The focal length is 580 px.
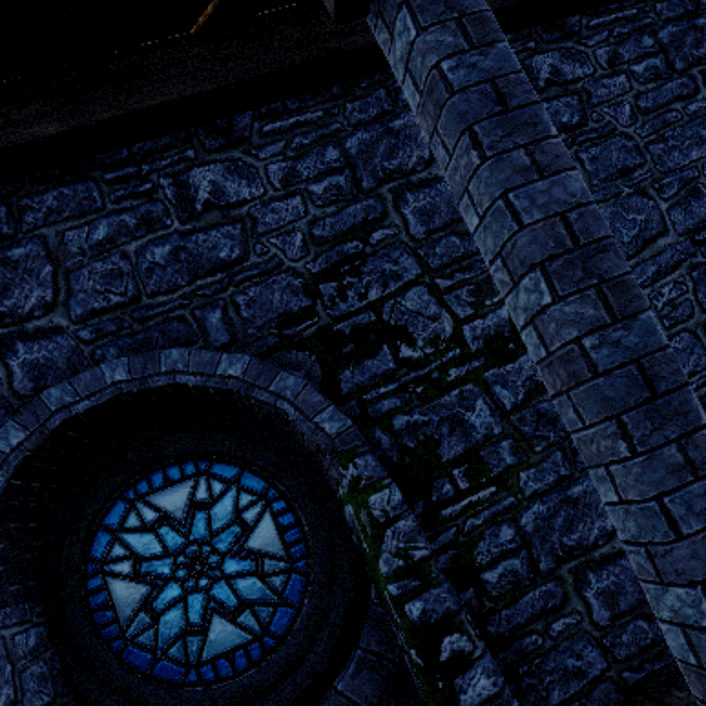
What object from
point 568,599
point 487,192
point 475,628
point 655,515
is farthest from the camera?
point 568,599

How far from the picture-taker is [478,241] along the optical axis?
250cm

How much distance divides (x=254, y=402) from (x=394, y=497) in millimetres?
1379

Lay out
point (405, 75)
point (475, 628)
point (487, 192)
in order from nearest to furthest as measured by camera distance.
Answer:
1. point (487, 192)
2. point (405, 75)
3. point (475, 628)

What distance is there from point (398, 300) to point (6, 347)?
3211mm

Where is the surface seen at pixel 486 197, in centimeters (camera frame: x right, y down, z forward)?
(52, -59, 232)

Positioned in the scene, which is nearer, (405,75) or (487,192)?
(487,192)

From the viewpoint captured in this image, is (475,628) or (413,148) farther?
(413,148)

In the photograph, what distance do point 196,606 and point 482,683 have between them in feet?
8.83

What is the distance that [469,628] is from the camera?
4.12 m

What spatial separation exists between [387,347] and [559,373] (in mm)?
2777

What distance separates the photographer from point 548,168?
2280mm

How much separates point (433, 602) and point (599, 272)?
9.53 ft

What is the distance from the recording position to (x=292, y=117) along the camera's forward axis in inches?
219

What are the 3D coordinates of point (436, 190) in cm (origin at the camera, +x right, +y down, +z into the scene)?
(77, -146, 546)

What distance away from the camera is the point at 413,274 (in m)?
5.19

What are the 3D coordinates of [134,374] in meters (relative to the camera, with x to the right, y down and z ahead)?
(-1.72, 0.19, 4.61)

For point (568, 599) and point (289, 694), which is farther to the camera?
point (289, 694)

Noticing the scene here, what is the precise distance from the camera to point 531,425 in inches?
191

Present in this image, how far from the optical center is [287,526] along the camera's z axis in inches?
218

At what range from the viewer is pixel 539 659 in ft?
14.1

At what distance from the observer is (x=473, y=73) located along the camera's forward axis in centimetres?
238

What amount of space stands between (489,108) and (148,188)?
3713mm
